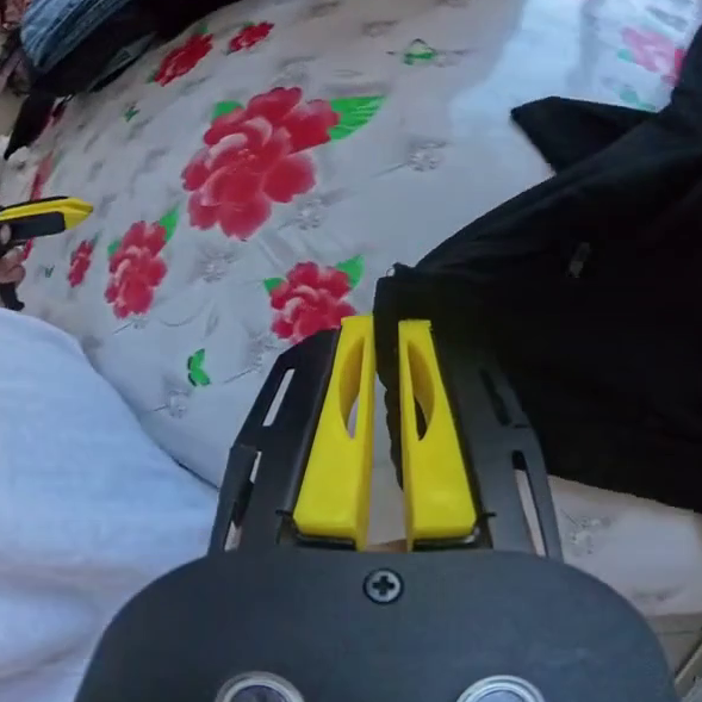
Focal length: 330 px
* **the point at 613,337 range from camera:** 7.5 in.
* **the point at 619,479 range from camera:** 7.0 in.
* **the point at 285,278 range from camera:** 10.7 in.
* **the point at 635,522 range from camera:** 6.8 in.
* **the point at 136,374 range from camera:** 12.6 in.
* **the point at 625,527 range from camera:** 6.9 in.
